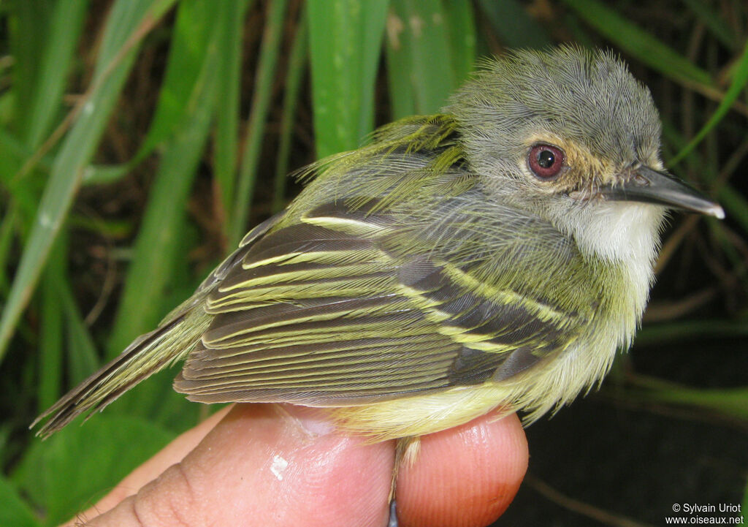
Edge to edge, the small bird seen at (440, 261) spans 38 millimetres.
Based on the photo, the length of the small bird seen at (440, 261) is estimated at 79 millimetres.
